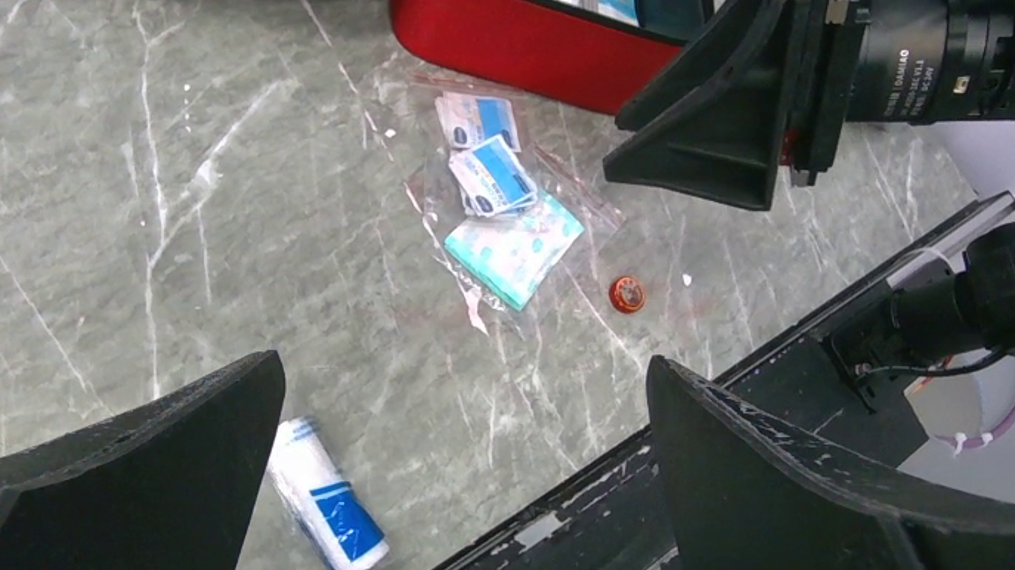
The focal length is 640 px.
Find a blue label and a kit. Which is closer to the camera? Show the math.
Blue label: at (358, 533), depth ≈ 31.3 cm
Kit: at (483, 27), depth ≈ 42.8 cm
Comparison: 31.3 < 42.8
Answer: blue label
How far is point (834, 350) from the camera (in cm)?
51.0
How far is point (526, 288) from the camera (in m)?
0.423
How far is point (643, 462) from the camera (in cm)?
41.7
